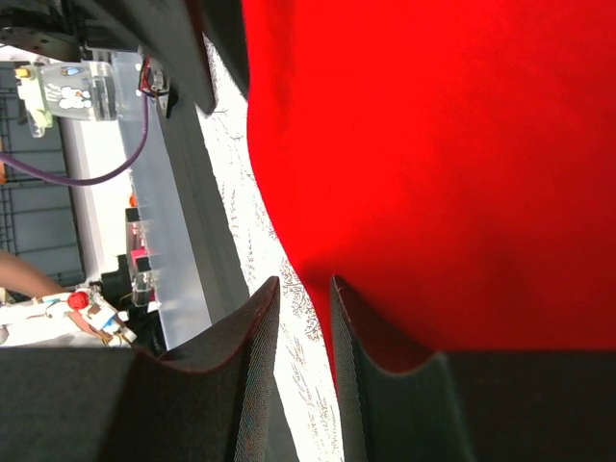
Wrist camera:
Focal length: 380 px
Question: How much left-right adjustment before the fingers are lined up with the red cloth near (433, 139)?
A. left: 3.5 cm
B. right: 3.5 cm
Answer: B

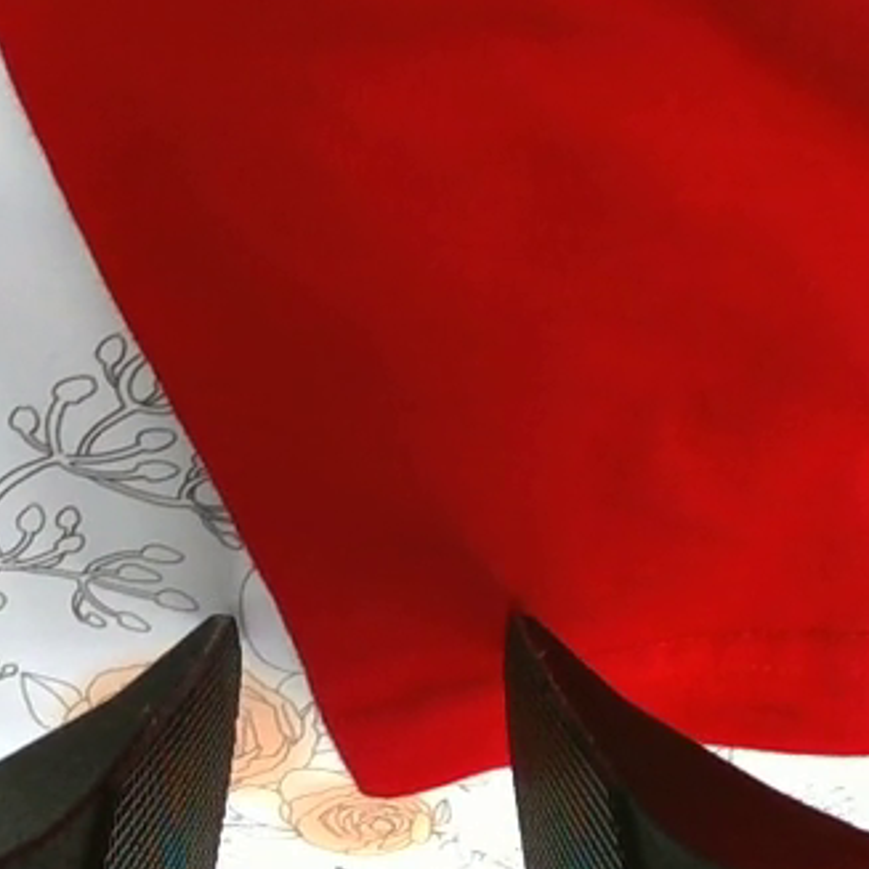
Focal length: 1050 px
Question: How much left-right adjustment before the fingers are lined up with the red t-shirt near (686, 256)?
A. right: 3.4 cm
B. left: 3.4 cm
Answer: A

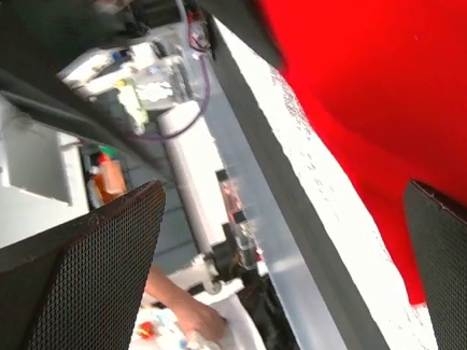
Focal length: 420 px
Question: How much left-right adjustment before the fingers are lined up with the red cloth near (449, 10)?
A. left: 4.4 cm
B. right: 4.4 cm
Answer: B

